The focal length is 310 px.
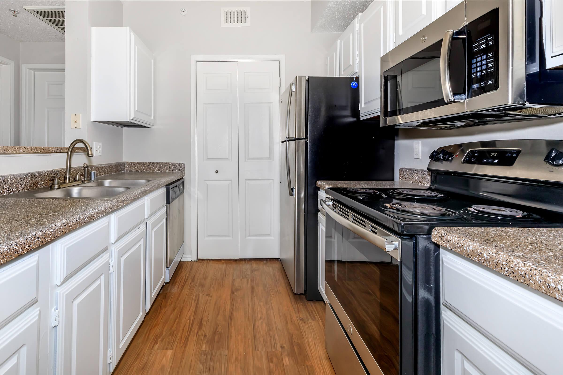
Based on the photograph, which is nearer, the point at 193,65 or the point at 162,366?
the point at 162,366

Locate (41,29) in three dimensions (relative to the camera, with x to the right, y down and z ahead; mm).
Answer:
(-2225, -1466, 2883)

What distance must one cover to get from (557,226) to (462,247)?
0.34 metres

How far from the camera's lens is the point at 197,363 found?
162 cm

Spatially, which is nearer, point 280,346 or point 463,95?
point 463,95

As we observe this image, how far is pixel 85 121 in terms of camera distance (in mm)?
2494

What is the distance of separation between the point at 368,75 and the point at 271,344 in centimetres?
176

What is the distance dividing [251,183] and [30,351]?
2550mm

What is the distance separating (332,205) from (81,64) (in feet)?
7.58

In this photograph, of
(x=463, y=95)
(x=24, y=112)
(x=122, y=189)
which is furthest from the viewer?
(x=24, y=112)

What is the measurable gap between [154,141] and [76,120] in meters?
0.85

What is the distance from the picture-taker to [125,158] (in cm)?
326

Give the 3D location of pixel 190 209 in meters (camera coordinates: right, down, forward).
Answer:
(-0.97, 0.23, 3.30)

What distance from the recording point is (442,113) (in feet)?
3.94

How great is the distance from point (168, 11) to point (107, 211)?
2.75 metres

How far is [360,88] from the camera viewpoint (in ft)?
7.13

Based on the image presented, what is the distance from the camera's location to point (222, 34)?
10.6 feet

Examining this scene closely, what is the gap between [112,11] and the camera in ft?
9.67

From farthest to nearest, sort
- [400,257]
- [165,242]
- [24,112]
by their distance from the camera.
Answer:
[24,112], [165,242], [400,257]

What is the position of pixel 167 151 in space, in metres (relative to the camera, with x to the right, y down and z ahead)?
(-1.20, -0.38, 3.27)

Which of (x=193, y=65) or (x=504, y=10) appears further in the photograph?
(x=193, y=65)

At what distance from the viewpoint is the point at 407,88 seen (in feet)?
4.75

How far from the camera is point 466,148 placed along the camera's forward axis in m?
1.49
